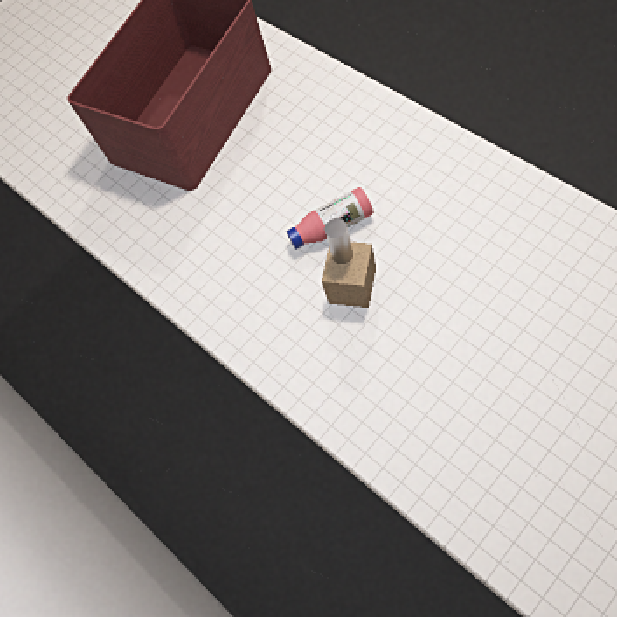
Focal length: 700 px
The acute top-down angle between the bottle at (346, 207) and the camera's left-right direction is 27°.
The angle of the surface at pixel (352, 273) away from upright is 89°.
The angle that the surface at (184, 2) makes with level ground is 90°.
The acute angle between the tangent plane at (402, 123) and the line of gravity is 90°.
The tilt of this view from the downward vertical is 28°.
